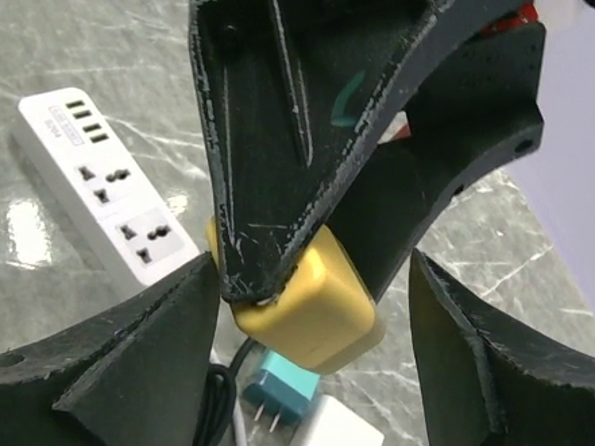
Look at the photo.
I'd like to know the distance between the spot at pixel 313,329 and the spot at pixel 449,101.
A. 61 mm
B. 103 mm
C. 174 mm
B.

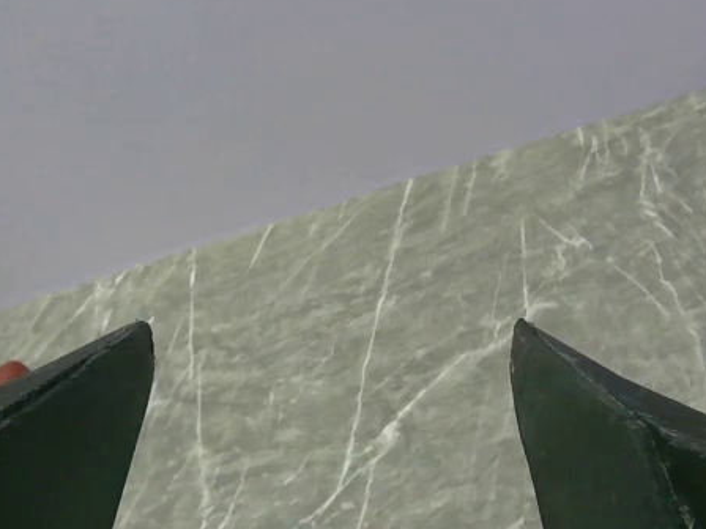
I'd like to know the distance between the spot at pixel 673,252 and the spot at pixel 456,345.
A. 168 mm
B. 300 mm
A.

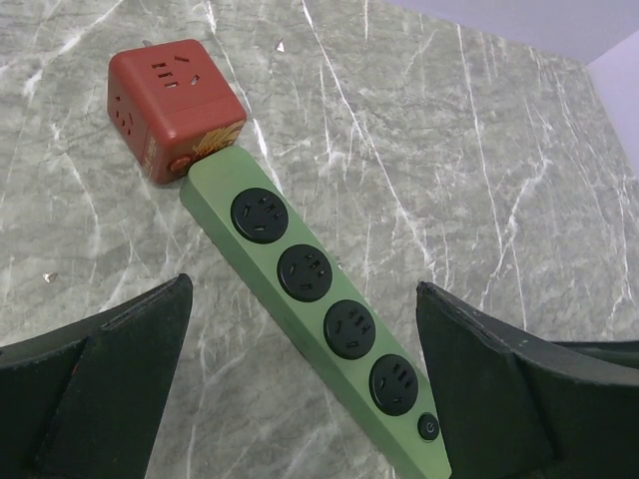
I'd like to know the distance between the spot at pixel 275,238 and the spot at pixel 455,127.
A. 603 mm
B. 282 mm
B.

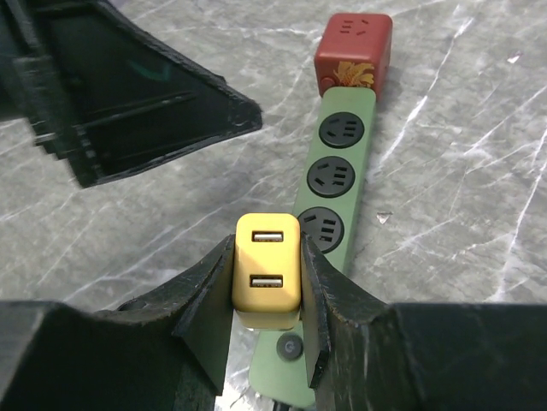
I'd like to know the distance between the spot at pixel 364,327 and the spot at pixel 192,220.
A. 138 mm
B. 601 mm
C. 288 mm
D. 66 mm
C.

